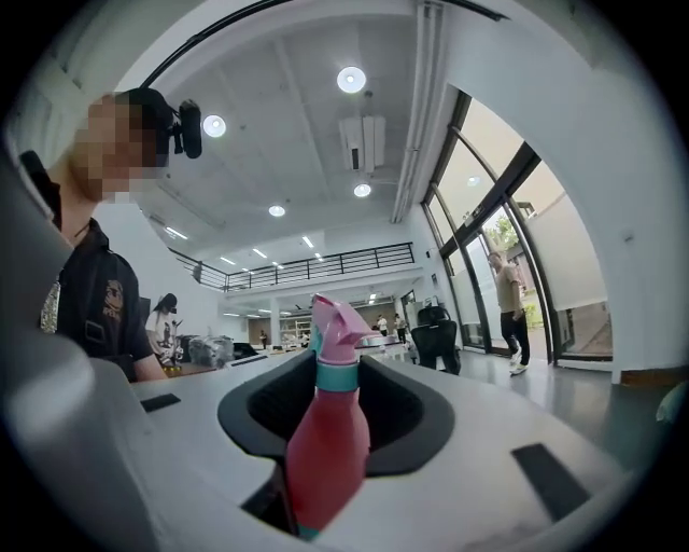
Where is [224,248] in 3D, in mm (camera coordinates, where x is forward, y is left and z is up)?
(5305, 4325, 951)

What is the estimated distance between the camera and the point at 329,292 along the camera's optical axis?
5059 millimetres

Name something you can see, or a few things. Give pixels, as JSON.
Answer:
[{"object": "collar", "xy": [336, 376]}]

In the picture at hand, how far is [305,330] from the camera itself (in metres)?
5.733

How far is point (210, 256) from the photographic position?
532.1cm

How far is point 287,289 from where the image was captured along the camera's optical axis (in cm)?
512.4

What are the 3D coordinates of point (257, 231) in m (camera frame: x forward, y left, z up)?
(5.228, 2.868, 1.488)

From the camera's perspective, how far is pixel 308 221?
5.132 meters

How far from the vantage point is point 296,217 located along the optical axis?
5142mm

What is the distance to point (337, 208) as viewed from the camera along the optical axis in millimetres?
5110

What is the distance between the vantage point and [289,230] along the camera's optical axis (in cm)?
514.2
